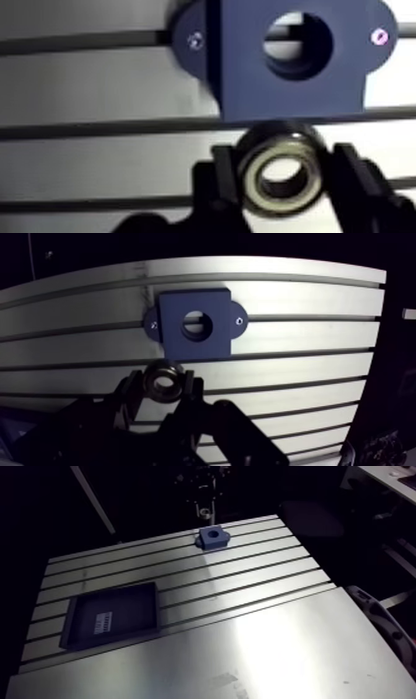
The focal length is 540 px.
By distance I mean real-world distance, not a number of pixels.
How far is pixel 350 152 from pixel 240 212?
5.1 centimetres

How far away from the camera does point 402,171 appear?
1.052 feet

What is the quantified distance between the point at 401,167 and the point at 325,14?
0.124 meters

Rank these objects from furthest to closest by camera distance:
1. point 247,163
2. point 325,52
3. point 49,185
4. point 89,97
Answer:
point 49,185 > point 89,97 > point 325,52 > point 247,163

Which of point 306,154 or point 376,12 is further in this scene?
point 376,12

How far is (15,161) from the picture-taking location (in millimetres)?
294

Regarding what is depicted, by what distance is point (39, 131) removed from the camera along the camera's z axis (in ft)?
0.961

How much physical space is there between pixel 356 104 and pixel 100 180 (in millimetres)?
149

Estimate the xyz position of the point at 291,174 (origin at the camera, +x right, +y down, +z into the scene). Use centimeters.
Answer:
(2.9, 2.0, 18.6)

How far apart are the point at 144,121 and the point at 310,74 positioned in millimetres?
95

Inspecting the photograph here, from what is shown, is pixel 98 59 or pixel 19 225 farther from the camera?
pixel 19 225

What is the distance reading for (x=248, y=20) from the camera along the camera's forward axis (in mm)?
247

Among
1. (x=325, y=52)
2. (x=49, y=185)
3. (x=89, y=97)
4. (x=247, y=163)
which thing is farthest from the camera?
(x=49, y=185)

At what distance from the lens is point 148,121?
0.297 metres

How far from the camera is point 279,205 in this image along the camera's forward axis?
0.589 ft

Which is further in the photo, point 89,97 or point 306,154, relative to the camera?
point 89,97

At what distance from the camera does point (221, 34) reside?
9.78 inches

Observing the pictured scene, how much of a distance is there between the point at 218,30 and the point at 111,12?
0.181 feet

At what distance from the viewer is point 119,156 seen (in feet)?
0.980

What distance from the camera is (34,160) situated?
29.5 cm

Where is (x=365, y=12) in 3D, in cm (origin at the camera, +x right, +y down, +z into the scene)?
(7.6, -5.0, 25.0)

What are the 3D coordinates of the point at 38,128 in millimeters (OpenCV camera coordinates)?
(-95, 7, 293)

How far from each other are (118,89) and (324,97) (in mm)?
107
